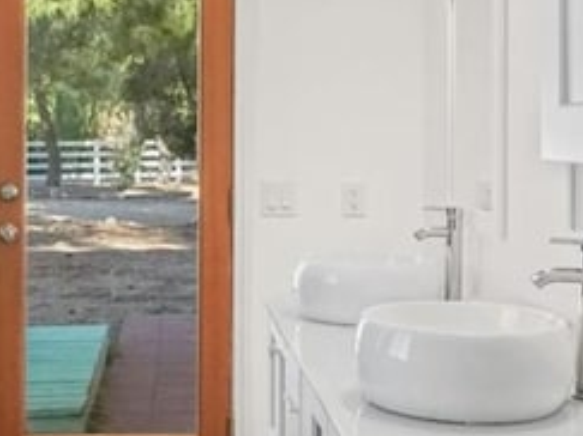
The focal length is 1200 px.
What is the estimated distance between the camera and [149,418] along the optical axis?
3.76m

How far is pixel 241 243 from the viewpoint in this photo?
3671 mm

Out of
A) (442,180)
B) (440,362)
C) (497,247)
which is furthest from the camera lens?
(442,180)

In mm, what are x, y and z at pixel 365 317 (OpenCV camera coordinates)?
(127, 171, 2120)

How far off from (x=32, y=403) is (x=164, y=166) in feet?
2.78

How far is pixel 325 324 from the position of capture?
2977 mm

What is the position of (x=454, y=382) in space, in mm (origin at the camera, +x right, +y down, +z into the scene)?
(247, 250, 1899)

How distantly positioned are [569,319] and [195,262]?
1.55 meters

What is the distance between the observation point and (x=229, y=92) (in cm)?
367

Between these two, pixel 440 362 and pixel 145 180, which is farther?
pixel 145 180

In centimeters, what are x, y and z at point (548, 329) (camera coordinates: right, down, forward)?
(41, 18, 202)

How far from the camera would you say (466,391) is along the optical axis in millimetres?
1901

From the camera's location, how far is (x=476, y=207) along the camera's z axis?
10.2 feet

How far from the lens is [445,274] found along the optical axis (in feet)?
10.5

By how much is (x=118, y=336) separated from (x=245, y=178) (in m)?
0.64

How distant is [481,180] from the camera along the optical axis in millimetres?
3059

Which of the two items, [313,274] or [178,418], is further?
[178,418]

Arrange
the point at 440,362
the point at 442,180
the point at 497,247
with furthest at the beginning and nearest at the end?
1. the point at 442,180
2. the point at 497,247
3. the point at 440,362

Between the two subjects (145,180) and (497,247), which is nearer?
(497,247)

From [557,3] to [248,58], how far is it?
7.16 ft

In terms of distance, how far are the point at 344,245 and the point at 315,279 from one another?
0.75 metres

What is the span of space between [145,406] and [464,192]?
1244 millimetres

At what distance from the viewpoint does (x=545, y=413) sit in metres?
1.98
